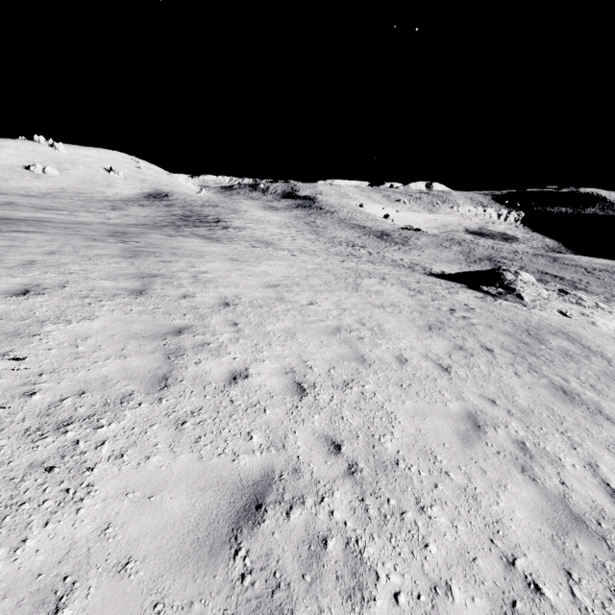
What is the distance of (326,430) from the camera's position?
4406 millimetres

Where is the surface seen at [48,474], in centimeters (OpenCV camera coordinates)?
(-246, 158, 292)

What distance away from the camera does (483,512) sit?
3.63 metres

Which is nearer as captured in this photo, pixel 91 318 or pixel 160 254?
pixel 91 318

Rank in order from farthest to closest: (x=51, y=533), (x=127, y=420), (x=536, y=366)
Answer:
(x=536, y=366), (x=127, y=420), (x=51, y=533)

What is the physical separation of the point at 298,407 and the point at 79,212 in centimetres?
5201

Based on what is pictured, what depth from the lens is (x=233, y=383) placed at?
16.4 ft

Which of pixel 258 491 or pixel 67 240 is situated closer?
pixel 258 491

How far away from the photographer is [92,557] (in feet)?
7.81

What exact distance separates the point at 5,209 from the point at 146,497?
4380 centimetres

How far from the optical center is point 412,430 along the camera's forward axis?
485 centimetres

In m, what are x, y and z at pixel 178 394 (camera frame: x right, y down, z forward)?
(-1.87, 1.25, 4.44)

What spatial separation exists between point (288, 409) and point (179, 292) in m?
5.48

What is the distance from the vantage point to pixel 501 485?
4.12 metres

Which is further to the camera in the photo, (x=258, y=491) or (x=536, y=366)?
(x=536, y=366)

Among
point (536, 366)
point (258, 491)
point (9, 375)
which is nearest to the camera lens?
point (258, 491)

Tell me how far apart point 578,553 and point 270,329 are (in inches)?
240

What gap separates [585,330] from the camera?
17688mm

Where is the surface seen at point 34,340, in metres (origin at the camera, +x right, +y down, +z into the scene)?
(-4.32, 0.52, 4.86)

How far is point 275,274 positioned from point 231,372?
9039mm

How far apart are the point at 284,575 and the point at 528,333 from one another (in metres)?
14.6

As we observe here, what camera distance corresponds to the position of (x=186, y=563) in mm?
2484

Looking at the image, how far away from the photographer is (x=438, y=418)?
17.6 ft
